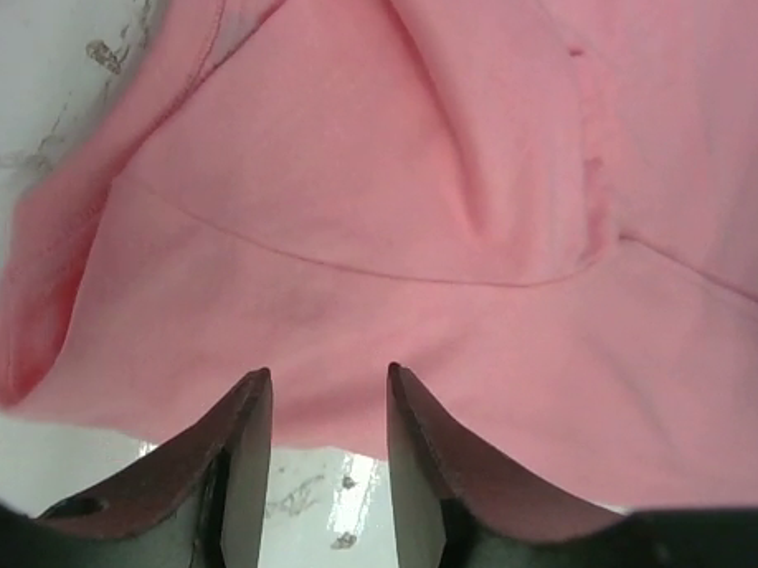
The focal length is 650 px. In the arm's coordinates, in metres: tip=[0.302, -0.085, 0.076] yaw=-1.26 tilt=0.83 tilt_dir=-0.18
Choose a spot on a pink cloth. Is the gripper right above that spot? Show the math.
Pink cloth: at (519, 152)
Where the gripper would land: (228, 327)
Gap right in the picture ≈ 0.099 m
Gap up in the picture ≈ 0.057 m
Picture right, in the arm's axes = (cos(yaw), sin(yaw)) = (cos(-1.26), sin(-1.26)) = (0.306, -0.952)
Picture up, in the arm's axes = (-sin(yaw), cos(yaw)) = (0.952, 0.306)
Move = gap right * picture right + gap up * picture up = 0.099 * (0.306, -0.952) + 0.057 * (0.952, 0.306) = (0.085, -0.077) m
Goal = tip + move = (0.302, -0.085) + (0.085, -0.077) = (0.387, -0.162) m
Length of the move = sqrt(0.085^2 + (-0.077)^2) = 0.115 m
Lined up (within 0.02 m)? 0.115 >= 0.02, so no
